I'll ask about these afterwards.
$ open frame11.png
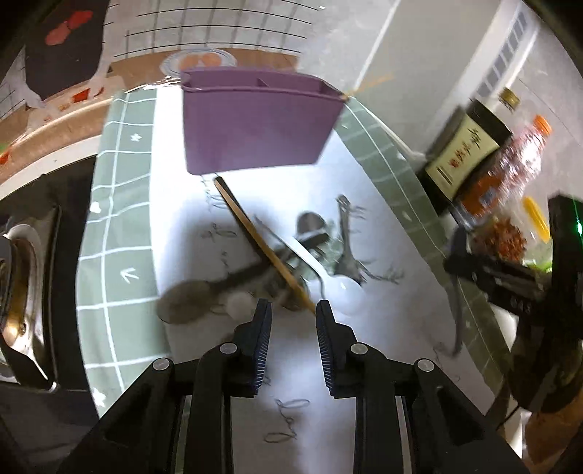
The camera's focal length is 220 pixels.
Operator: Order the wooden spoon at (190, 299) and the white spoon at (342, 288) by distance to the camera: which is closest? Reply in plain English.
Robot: The closer one is the wooden spoon.
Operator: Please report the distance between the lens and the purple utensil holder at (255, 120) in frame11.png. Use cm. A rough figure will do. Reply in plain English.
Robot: 20 centimetres.
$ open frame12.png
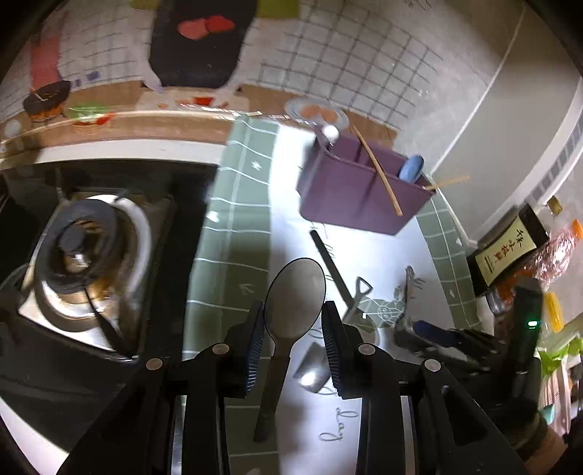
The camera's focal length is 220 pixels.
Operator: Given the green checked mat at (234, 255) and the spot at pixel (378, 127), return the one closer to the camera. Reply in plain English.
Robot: Pretty sure it's the green checked mat at (234, 255).
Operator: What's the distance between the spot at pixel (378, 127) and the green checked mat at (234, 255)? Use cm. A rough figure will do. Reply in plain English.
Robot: The distance is about 35 centimetres.
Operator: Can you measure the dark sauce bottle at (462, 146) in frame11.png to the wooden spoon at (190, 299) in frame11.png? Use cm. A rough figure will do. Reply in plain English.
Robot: They're about 40 centimetres apart.
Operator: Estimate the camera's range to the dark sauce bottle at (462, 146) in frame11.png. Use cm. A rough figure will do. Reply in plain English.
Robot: Depth: 24 centimetres.
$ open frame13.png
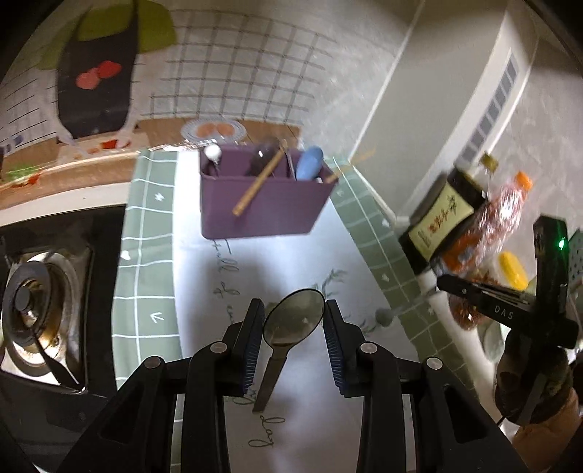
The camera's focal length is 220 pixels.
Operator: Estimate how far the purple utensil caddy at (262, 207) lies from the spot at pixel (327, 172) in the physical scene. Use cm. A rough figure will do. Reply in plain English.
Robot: About 11 centimetres apart.
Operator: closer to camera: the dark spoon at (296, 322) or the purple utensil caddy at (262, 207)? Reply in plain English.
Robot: I'd say the dark spoon.
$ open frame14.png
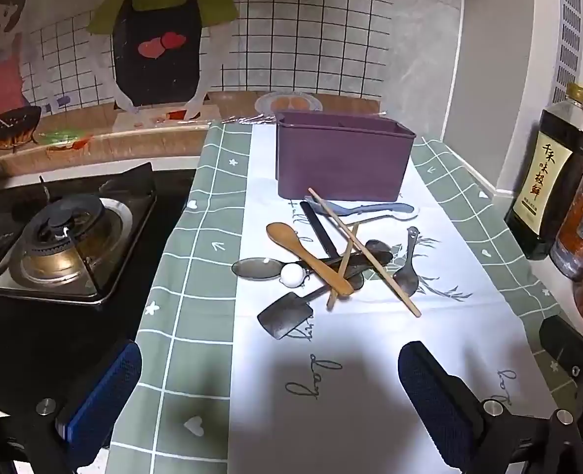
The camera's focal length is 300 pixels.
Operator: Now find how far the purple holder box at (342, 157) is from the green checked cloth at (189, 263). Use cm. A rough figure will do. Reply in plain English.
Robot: Straight line: 23 centimetres.
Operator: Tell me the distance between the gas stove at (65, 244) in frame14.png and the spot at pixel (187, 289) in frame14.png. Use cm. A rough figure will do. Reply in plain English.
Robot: My estimate is 15 centimetres.
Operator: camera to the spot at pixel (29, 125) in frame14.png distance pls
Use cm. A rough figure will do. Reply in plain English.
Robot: Close to 44 centimetres.
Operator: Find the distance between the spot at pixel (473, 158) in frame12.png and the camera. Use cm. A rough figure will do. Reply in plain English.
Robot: It's about 33 centimetres away.
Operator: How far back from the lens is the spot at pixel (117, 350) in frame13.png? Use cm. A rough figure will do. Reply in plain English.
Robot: Maybe 16 centimetres.
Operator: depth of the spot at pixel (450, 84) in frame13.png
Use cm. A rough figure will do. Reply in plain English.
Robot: Looks like 23 centimetres.
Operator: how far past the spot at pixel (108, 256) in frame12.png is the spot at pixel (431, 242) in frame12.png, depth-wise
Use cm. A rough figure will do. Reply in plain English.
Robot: Depth difference is 22 centimetres.
